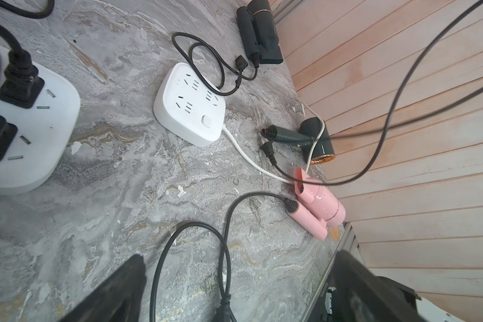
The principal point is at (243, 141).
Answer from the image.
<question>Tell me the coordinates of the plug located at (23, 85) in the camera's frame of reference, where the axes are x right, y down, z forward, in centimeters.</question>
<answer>(-15.0, -4.0, 13.9)</answer>
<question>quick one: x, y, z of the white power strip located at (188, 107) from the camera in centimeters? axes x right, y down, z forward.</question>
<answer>(-6.8, -4.9, 26.5)</answer>
